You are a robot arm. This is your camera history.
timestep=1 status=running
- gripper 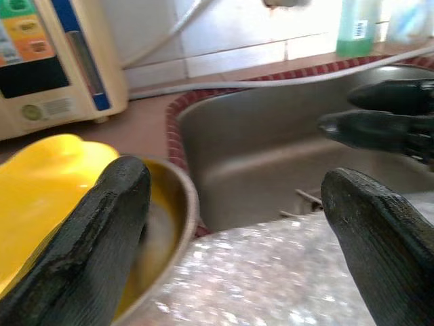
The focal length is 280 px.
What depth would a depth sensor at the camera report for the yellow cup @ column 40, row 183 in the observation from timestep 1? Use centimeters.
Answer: 19.8
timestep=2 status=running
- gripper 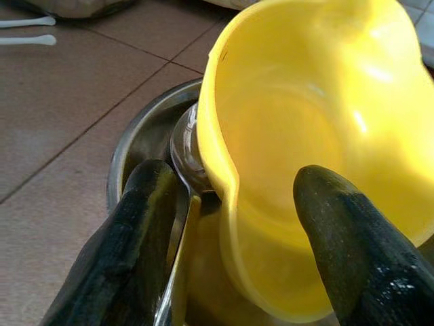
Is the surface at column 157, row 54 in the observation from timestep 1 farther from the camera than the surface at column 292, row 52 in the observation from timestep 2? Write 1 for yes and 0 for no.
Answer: 1
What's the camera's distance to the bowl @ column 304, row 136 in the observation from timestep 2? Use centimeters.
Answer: 15.9
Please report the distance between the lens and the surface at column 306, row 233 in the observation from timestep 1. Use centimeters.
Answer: 13.3
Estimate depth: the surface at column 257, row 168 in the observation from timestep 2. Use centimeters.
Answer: 14.5
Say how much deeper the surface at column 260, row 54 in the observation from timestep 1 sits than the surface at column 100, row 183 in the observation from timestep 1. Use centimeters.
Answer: 42.2
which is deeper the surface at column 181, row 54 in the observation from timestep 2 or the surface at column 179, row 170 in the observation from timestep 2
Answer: surface at column 181, row 54 in the observation from timestep 2
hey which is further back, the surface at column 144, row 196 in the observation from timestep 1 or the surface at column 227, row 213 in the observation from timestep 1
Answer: surface at column 227, row 213 in the observation from timestep 1
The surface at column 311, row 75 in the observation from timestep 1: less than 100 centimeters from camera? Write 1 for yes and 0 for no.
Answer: 1
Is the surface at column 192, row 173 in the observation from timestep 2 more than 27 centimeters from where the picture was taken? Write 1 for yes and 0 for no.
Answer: 0
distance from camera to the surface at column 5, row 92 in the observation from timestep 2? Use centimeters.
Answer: 17.7
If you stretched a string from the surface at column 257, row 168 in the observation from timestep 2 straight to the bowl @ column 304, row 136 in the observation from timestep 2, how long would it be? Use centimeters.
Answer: 3.8
